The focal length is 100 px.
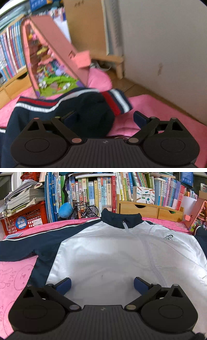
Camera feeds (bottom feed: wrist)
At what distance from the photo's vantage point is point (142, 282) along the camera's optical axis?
0.11 meters

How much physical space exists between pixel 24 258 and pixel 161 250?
35.1 cm

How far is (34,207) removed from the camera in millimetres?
342

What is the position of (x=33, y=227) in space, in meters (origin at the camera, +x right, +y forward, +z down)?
(-0.369, 0.398, -0.151)

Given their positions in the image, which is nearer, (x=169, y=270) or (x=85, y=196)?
(x=169, y=270)

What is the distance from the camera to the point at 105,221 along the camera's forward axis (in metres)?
0.35

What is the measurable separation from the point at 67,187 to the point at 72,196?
6.2cm

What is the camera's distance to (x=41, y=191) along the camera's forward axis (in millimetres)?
336

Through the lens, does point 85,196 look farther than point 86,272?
Yes

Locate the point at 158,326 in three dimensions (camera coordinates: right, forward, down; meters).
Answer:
(0.032, 0.037, 0.041)

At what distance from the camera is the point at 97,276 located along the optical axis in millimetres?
155

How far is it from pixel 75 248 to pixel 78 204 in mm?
331

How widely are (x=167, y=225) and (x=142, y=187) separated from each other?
0.771ft

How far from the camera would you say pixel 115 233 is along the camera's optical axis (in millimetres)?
285

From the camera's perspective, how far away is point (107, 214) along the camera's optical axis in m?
0.36

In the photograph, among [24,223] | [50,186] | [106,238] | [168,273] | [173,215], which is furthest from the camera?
[173,215]

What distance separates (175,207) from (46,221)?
0.80 m

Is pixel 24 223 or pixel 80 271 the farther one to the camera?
pixel 24 223

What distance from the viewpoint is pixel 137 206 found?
43.8cm

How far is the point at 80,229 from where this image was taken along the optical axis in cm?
31.6

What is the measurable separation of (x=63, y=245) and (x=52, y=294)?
0.569ft

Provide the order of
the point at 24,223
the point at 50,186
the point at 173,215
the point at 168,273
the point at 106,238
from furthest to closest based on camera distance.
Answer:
the point at 173,215
the point at 24,223
the point at 50,186
the point at 106,238
the point at 168,273

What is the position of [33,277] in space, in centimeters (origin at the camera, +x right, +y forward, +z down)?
(-13.0, 14.2, 4.1)
